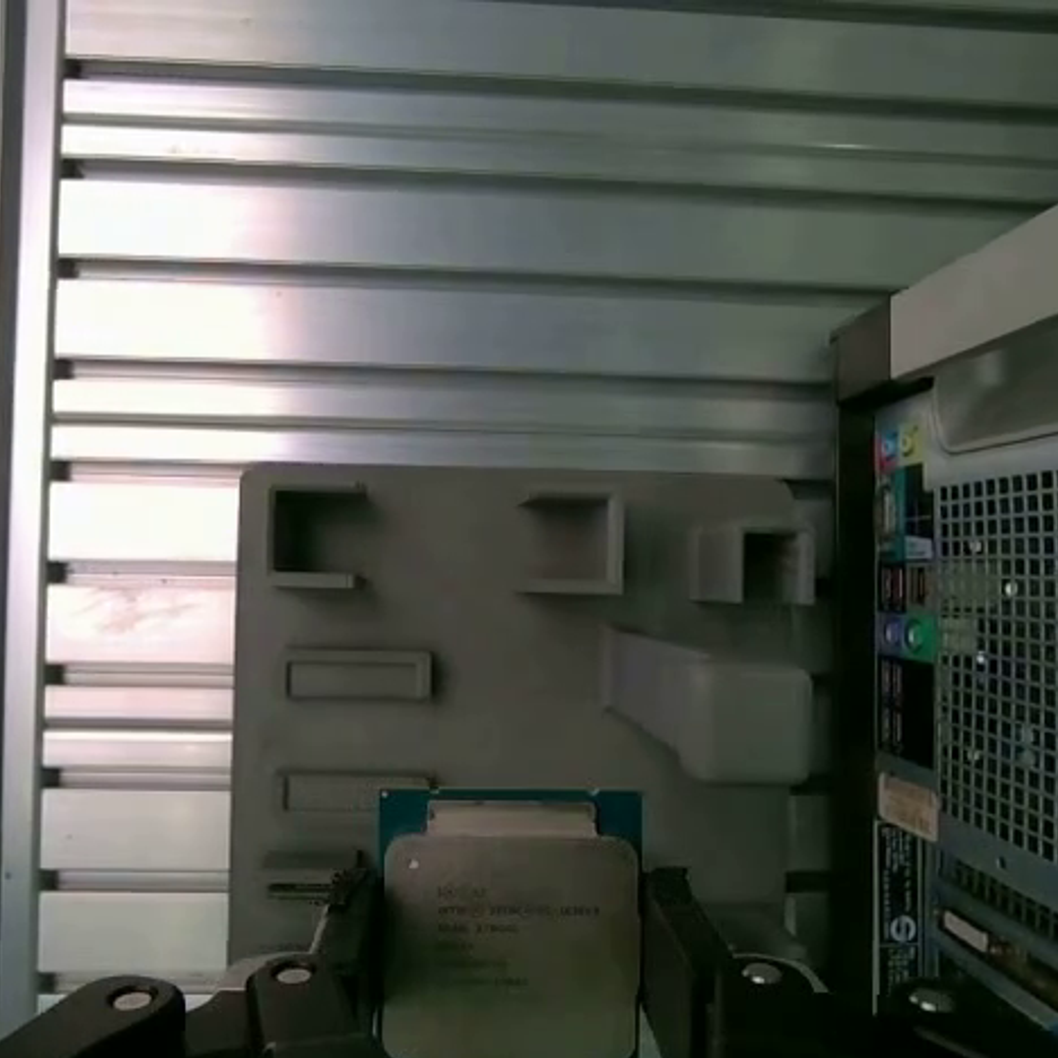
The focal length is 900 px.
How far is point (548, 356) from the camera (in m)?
0.359
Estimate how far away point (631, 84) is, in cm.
36.3
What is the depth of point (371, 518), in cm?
34.9
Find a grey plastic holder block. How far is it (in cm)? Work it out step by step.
Position in the image: (735, 722)
Endpoints: (694, 777), (718, 660)
Apparent span = √((718 − 694)² + (777 − 660)²) = 119 px
Physical span ≈ 2.9 cm
Distance from the camera = focal length × physical span ÷ apparent span = 900 × 2.9 ÷ 119 = 21.9 cm
